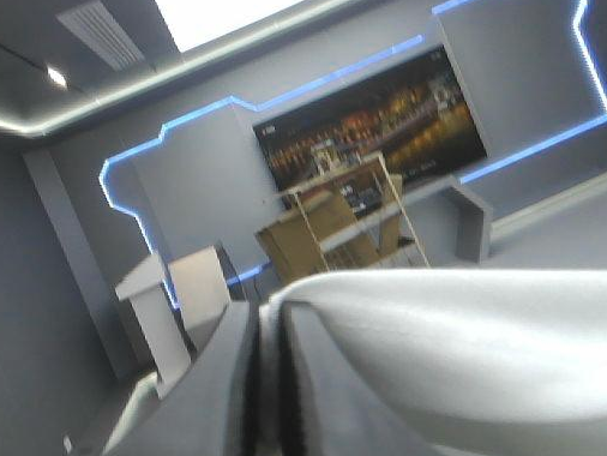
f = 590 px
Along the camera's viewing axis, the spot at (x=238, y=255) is 6.22 meters out.
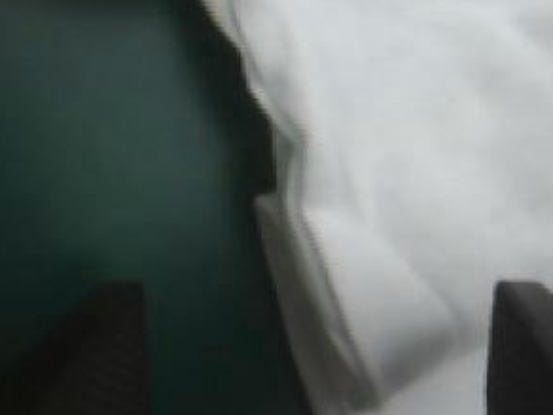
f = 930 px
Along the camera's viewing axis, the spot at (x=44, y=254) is 0.13 meters out.
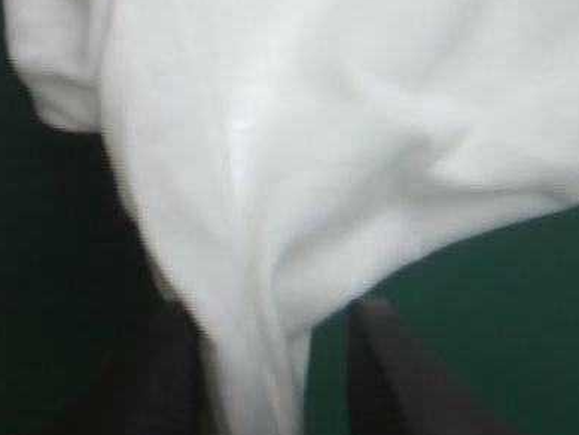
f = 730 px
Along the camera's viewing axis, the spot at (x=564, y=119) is 0.16 meters out.
